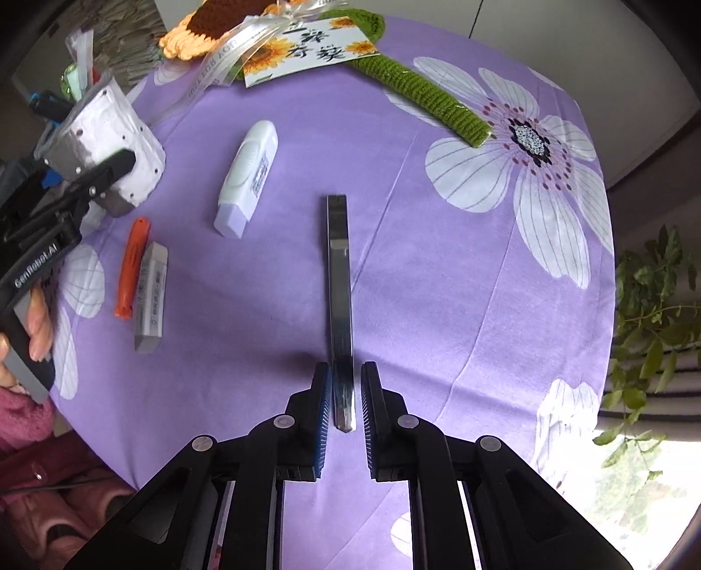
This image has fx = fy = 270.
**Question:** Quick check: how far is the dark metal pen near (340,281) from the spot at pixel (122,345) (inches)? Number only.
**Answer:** 6

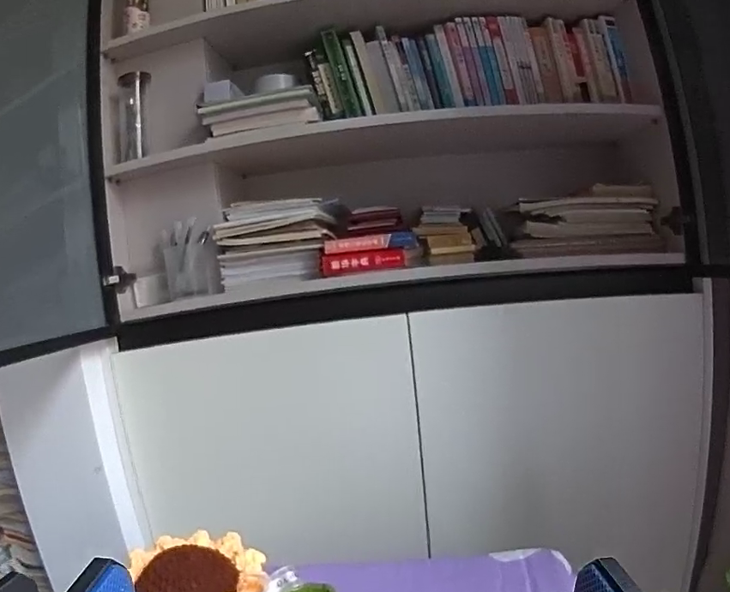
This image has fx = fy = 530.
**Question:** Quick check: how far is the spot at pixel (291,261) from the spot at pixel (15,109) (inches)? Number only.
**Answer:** 22

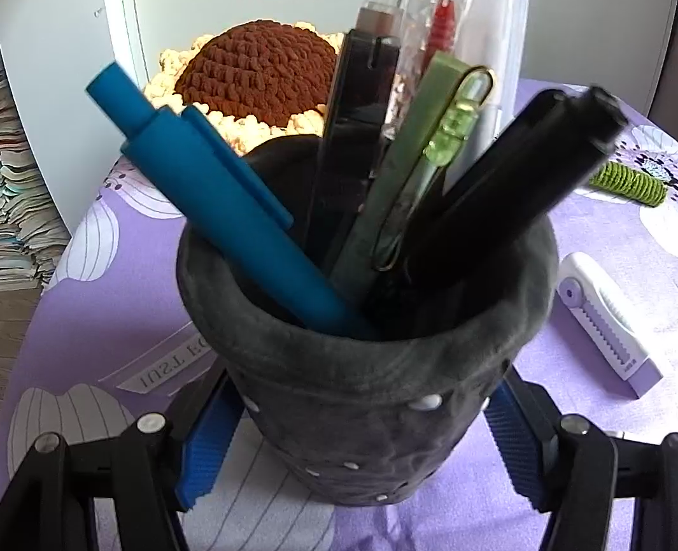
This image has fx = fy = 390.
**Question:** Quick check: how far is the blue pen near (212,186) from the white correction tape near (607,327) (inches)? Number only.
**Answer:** 7

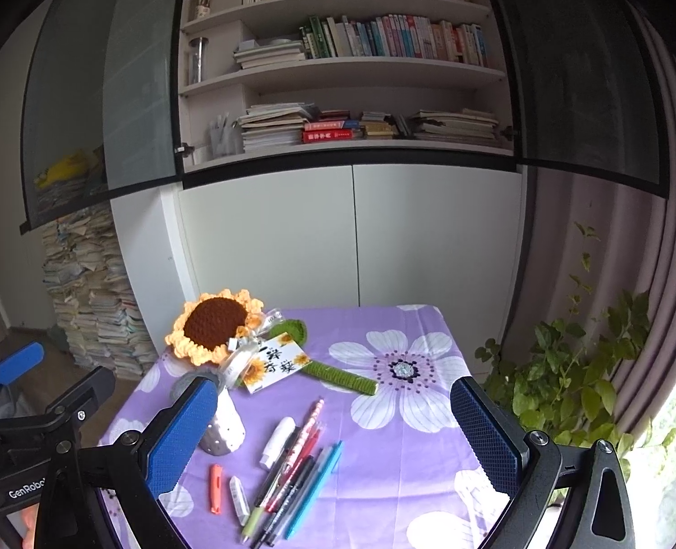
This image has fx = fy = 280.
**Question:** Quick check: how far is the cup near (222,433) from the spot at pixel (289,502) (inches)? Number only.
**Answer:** 5

